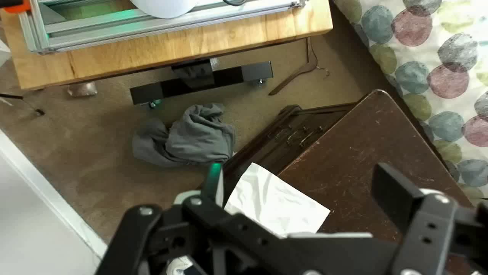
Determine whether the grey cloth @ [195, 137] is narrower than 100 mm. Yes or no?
no
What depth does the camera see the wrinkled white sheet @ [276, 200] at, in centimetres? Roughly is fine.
59 cm
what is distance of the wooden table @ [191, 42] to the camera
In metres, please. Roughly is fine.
0.59 m
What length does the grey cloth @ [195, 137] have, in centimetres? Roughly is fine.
46 cm
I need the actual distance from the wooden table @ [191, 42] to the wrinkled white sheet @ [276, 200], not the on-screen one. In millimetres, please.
379 mm
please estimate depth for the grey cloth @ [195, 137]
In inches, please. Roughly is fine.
48 in
